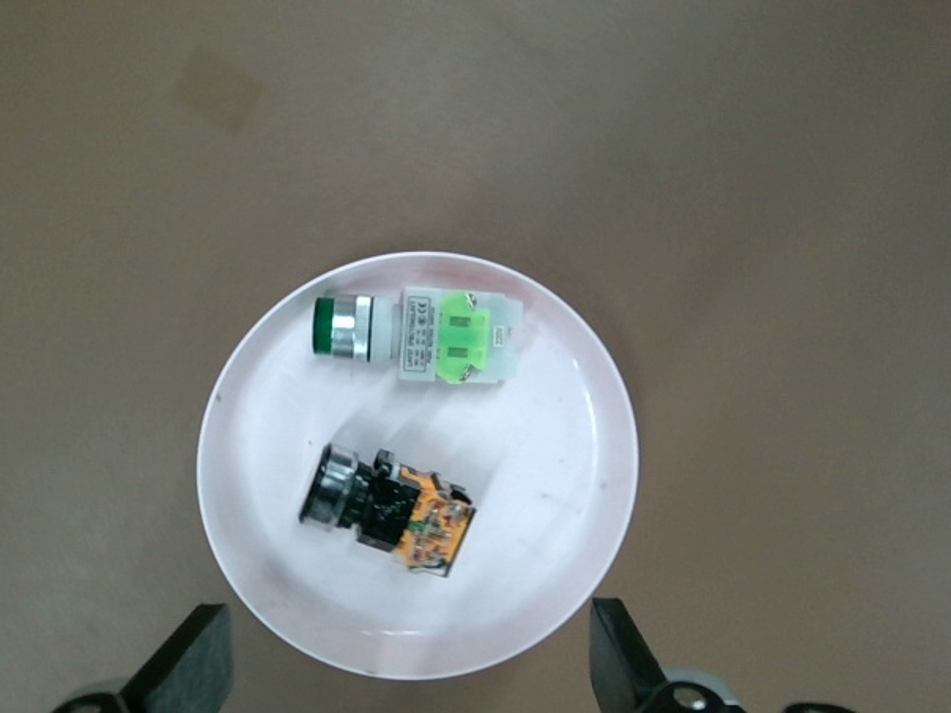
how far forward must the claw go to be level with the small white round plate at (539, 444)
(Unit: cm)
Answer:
Roughly 11.5 centimeters
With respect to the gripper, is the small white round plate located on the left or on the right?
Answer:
Right
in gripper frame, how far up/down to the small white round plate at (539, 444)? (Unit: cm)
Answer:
Up 2.5 centimeters
